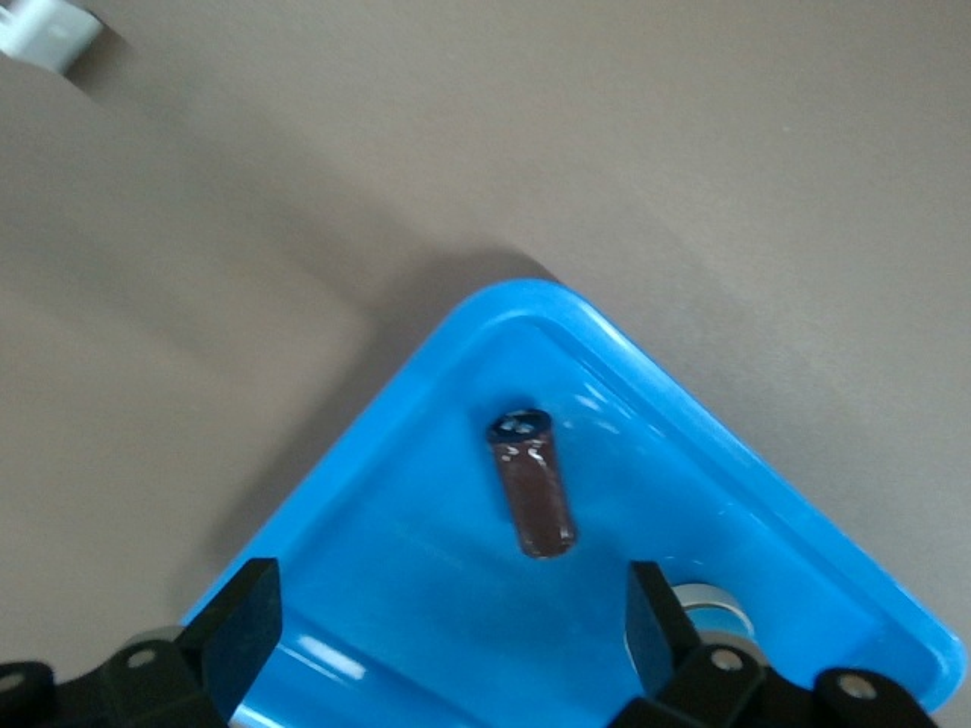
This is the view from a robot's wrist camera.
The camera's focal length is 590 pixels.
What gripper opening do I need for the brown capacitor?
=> 2.3cm
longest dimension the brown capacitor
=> 6.6cm
